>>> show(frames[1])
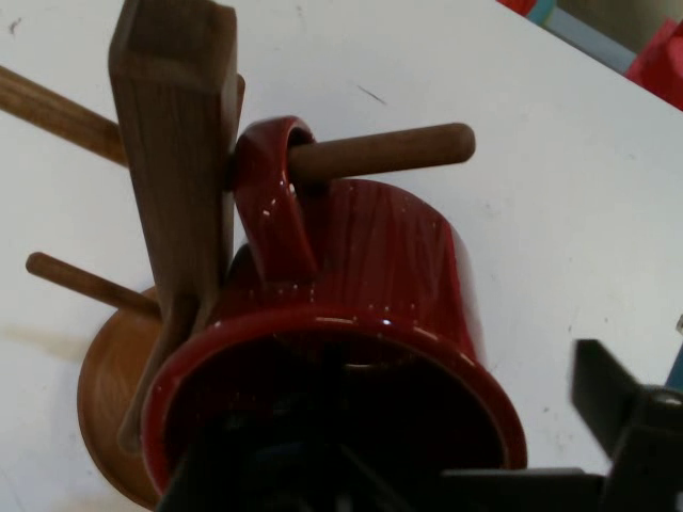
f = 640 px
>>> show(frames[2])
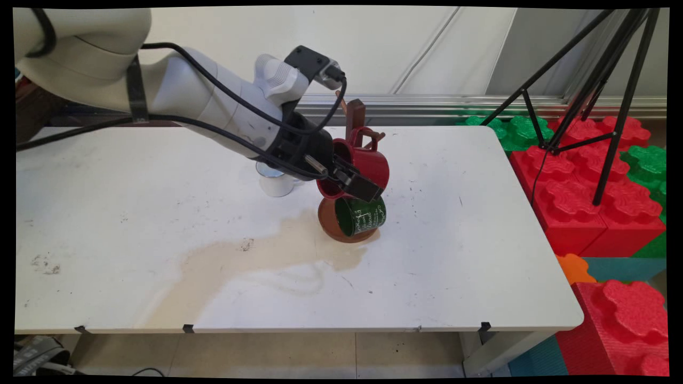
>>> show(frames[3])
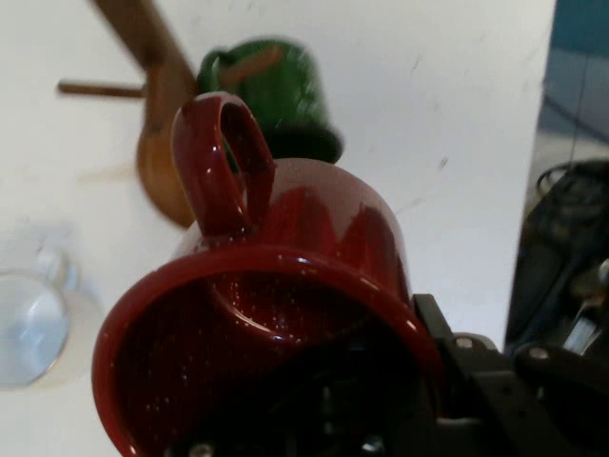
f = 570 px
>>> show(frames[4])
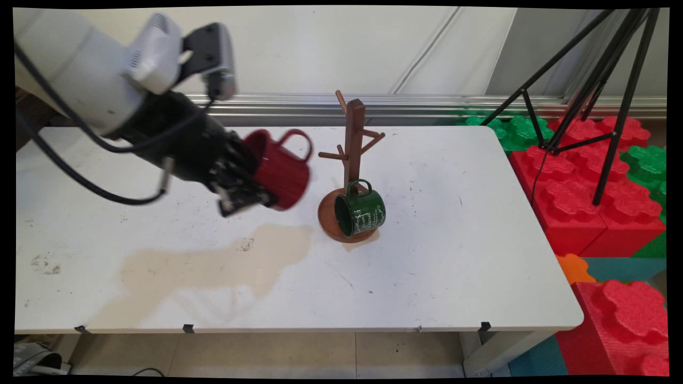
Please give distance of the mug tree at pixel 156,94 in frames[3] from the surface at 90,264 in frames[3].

25.3 centimeters

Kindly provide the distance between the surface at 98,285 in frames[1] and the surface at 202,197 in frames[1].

12.7 centimeters

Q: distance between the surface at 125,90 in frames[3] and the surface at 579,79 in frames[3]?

98.3 centimeters

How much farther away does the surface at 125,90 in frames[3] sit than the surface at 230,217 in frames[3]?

22.5 centimeters

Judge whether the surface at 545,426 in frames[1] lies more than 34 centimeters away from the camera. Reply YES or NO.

YES

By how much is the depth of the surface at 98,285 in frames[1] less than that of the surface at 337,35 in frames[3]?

26.2 centimeters

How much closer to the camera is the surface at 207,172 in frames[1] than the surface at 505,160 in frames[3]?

33.6 centimeters

